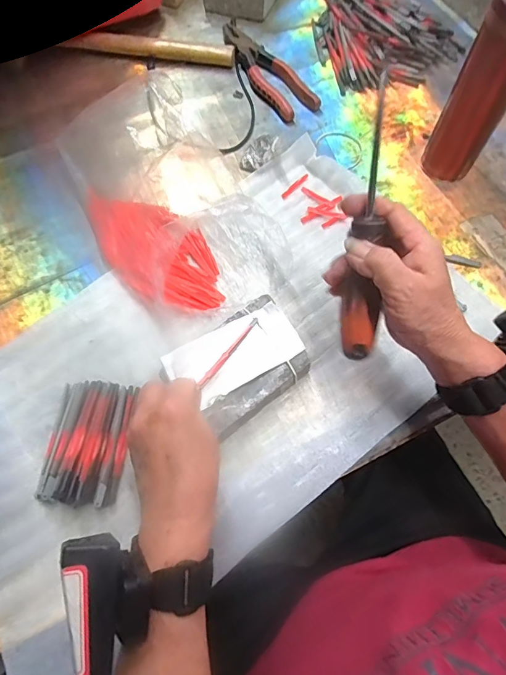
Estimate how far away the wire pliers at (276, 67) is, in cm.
57.0
